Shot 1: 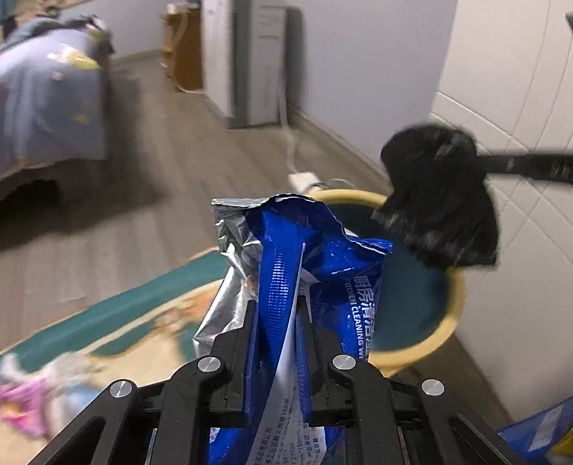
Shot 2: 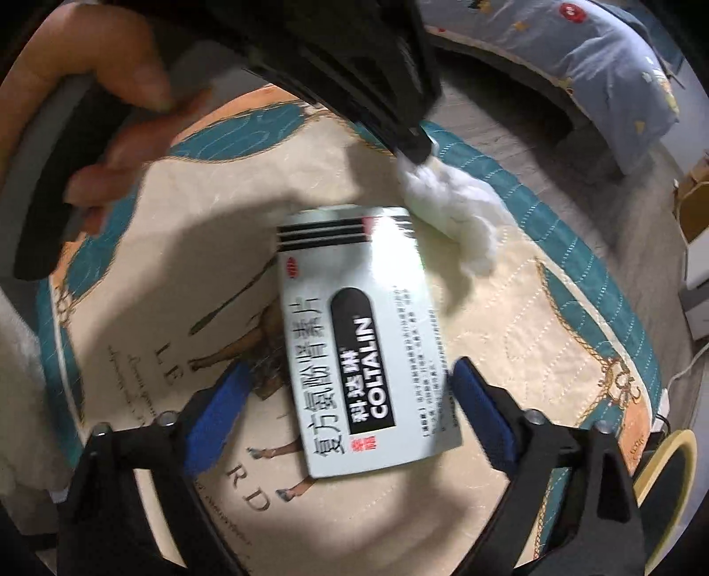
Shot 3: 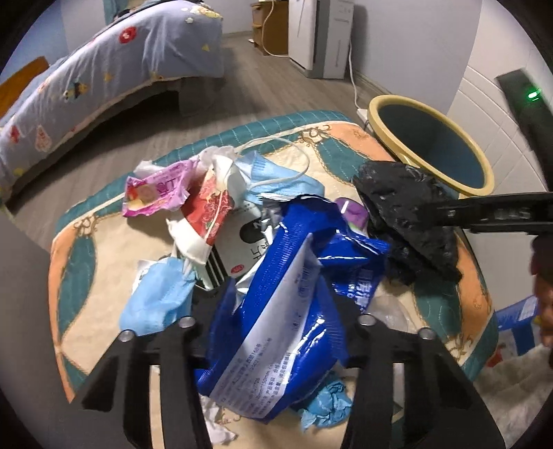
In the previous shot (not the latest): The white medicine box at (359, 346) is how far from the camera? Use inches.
4.5 in
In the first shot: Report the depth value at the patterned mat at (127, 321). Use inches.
10.0 in
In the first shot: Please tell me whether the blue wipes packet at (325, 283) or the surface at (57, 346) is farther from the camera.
The surface at (57, 346)
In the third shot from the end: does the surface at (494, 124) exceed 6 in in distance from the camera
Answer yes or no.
Yes
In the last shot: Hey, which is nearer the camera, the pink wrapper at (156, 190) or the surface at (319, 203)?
The surface at (319, 203)
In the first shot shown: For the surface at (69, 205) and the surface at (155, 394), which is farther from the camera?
The surface at (69, 205)
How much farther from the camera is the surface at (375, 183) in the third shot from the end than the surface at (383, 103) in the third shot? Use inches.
21.8 in
